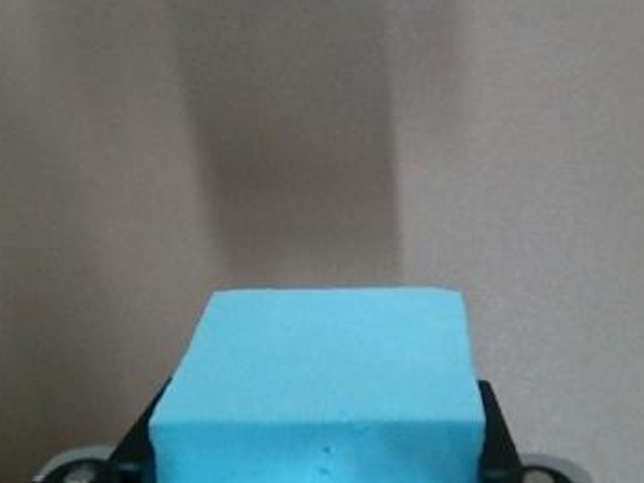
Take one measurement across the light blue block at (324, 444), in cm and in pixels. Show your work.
Real size ≈ 5.8 cm
Edges: (153, 444), (481, 444)
Size in pixels = 481 − 153 = 328 px
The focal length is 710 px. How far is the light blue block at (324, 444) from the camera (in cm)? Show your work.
Distance = focal length × real size / size in pixels = 710 × 5.8 / 328 = 12.6 cm
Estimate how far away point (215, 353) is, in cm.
14.1
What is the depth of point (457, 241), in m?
0.266
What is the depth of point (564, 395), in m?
0.274
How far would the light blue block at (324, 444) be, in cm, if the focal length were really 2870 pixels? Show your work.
Distance = focal length × real size / size in pixels = 2870 × 5.8 / 328 = 50.8 cm
